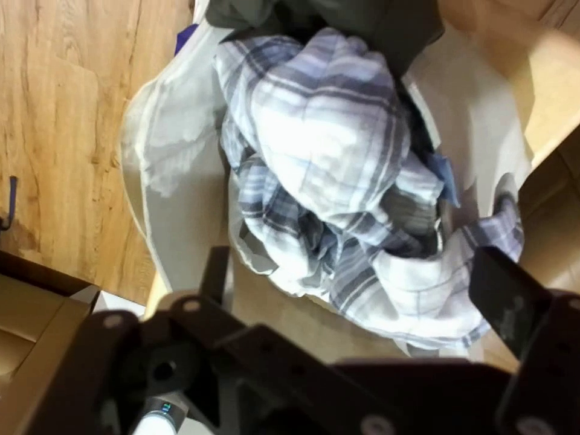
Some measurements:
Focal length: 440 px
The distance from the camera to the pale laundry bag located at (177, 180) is 408 millimeters.
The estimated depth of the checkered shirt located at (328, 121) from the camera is 241 millimeters.
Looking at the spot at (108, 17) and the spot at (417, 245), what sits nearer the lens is the spot at (417, 245).
